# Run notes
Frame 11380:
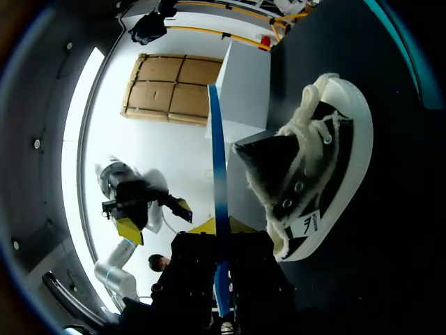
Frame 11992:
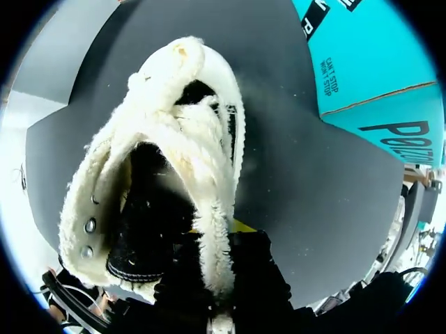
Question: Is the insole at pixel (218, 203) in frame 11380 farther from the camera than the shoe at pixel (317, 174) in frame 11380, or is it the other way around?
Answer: shoe

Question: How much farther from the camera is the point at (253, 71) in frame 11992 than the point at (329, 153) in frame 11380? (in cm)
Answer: 2.4

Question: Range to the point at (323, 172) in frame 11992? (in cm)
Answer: 14.7

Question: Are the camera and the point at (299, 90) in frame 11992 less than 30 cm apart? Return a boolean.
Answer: True

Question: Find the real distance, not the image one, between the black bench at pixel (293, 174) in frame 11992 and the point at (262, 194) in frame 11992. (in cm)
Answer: 4.0

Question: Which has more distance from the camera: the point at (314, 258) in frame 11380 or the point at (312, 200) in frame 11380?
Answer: point at (314, 258) in frame 11380

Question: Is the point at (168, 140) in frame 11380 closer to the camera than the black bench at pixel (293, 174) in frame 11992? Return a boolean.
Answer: False

